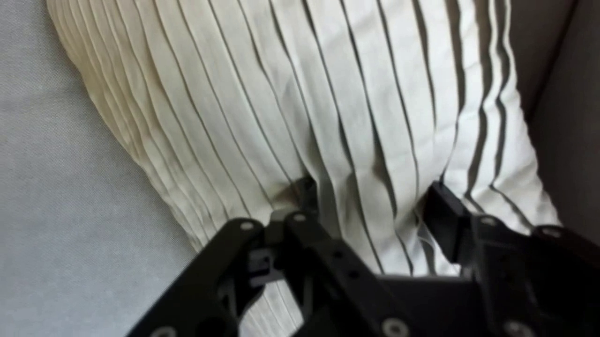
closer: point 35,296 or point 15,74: point 15,74
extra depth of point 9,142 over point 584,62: 5.9 centimetres
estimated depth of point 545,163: 27.8 centimetres
